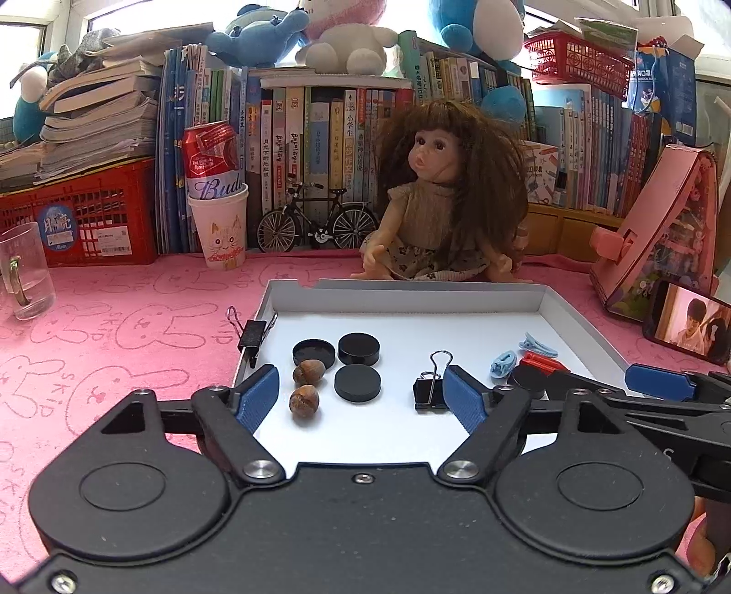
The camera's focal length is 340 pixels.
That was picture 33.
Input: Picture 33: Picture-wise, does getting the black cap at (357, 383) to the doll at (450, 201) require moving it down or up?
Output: up
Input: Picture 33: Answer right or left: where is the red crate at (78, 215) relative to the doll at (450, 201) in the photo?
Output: left
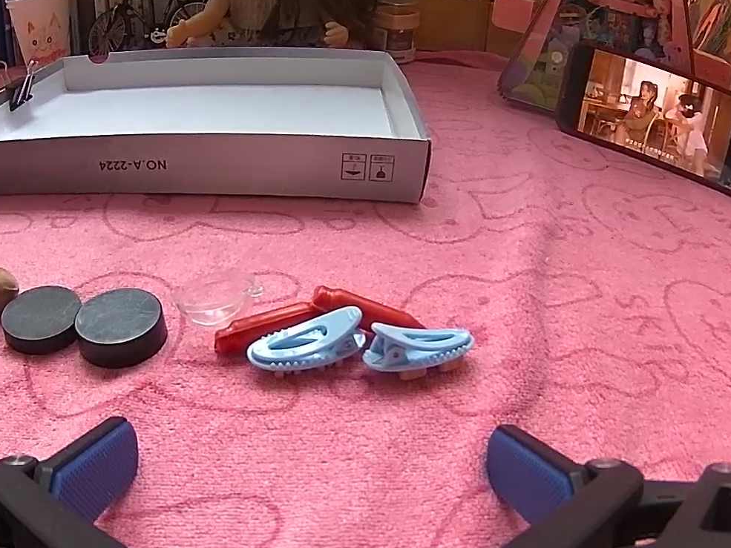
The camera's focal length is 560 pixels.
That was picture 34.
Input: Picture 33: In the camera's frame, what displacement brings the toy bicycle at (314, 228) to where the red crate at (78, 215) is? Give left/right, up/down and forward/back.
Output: 362 millimetres to the left; 25 millimetres up; 102 millimetres back
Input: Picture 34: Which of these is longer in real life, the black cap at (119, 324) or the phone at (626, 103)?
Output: the phone
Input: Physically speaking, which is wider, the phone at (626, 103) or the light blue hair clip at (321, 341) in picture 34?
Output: the phone
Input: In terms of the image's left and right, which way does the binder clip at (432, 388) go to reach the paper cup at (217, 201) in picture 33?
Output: left
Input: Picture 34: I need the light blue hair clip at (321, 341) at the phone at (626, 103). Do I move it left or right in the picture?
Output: right
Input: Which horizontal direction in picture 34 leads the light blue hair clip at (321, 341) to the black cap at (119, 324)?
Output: left
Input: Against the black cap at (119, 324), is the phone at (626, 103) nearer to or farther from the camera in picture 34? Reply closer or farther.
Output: farther
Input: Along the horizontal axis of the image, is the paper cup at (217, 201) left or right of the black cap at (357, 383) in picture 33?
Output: left
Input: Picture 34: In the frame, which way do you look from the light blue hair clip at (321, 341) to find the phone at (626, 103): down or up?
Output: up
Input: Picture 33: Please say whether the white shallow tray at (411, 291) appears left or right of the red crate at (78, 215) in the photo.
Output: right
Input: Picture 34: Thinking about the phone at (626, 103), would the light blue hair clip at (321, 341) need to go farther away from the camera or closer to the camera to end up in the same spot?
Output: farther
